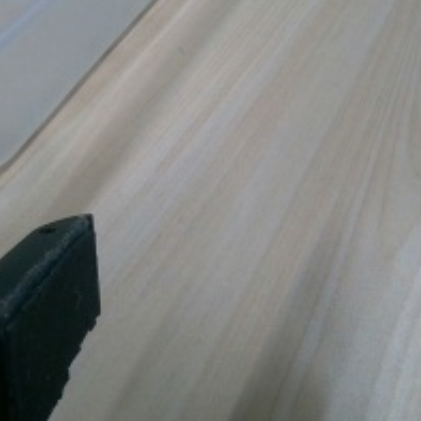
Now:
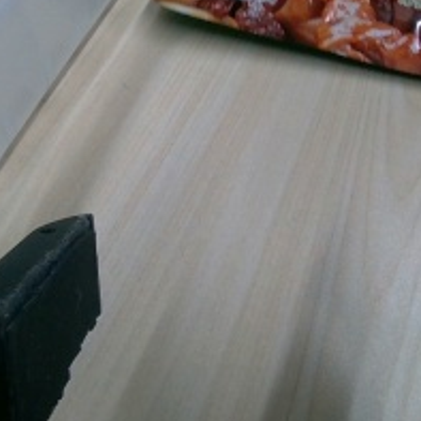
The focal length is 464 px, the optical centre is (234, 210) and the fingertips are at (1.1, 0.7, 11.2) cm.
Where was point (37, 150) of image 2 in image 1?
[98, 93]
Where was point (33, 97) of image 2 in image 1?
[100, 46]
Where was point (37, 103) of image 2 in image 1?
[104, 52]
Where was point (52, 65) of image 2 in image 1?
[117, 25]
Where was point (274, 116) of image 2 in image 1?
[311, 90]
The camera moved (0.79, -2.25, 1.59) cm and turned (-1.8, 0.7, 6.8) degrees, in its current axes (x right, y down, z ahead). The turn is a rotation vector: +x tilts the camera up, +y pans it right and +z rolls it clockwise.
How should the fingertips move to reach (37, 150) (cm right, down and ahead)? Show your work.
Match in image 1: (98, 93)
Lens distortion: small
With the camera's turn undone = (98, 93) rotated by (1.8, -0.7, -6.8) degrees = (77, 94)
Shift in y = 94 - 150 = -56 px
Pixels from centre = 94 - 210 = -116 px
Depth = (focal length * move down - pixels from centre * move ahead) / shift = (464 * (-2.25) - (-116) * 1.59) / (-56) = (-1044 - (-184.44)) / (-56) = -859.56 / (-56) = 15.3 cm
Right of the camera = (x - centre x) * depth / focal length = (37 - 234) * 15.3 / 464 = -6.5 cm
Down from the camera = (y - centre y) * depth / focal length = (150 - 210) * 15.3 / 464 = -2.0 cm
Offset = (right, down, depth) - fingertips = (-6.5, -2.0, 15.3) - (1.1, 0.7, 11.2) = (-7.6, -2.7, 4.1) cm
Between the fingers? no
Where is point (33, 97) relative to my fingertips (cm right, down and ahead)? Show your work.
Match in image 1: (100, 46)
Lens distortion: small
With the camera's turn undone = (100, 46) rotated by (1.8, -0.7, -6.8) degrees = (73, 46)
Shift in y = 46 - 97 = -51 px
Pixels from centre = 46 - 210 = -164 px
Depth = (focal length * move down - pixels from centre * move ahead) / shift = (464 * (-2.25) - (-164) * 1.59) / (-51) = (-1044 - (-260.76)) / (-51) = -783.24 / (-51) = 15.4 cm
Right of the camera = (x - centre x) * depth / focal length = (33 - 234) * 15.4 / 464 = -6.7 cm
Down from the camera = (y - centre y) * depth / focal length = (97 - 210) * 15.4 / 464 = -3.8 cm
Offset = (right, down, depth) - fingertips = (-6.7, -3.8, 15.4) - (1.1, 0.7, 11.2) = (-7.8, -4.5, 4.2) cm
Between the fingers? no
